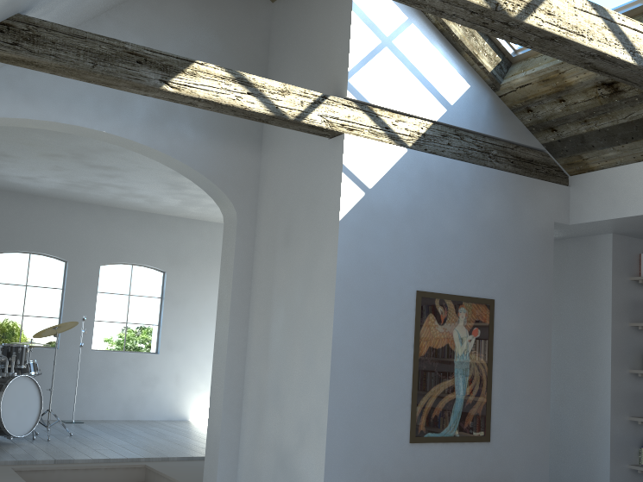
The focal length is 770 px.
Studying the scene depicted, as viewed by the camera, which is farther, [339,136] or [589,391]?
[589,391]

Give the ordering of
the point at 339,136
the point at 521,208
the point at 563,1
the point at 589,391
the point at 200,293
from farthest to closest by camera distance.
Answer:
1. the point at 200,293
2. the point at 589,391
3. the point at 521,208
4. the point at 339,136
5. the point at 563,1

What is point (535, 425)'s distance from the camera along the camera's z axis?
5.84 metres

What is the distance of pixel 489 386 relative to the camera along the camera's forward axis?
5.62 m

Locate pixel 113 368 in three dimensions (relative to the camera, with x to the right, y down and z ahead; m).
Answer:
(-2.87, 1.76, 10.62)

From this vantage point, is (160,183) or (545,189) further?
(160,183)

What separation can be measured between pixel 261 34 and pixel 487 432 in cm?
365

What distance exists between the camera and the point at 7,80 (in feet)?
17.4

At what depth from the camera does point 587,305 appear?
6633 millimetres

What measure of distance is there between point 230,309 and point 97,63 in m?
2.32

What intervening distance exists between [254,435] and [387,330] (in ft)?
4.56

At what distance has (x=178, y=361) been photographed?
11104 millimetres

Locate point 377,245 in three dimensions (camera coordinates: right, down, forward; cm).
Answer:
(38, 3, 522)

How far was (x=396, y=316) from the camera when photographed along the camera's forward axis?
5.25 m

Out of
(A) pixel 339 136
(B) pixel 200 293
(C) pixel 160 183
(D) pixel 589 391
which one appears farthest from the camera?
(B) pixel 200 293

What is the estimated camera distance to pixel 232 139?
20.2ft

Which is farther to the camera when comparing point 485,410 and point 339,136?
point 485,410

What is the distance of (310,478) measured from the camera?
16.4 ft

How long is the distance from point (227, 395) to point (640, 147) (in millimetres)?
3623

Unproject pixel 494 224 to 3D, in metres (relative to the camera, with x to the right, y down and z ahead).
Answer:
(1.31, -0.12, 5.80)

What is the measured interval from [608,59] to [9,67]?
3905 mm

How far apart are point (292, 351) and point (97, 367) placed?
19.4ft

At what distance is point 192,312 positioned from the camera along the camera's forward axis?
11.3 m
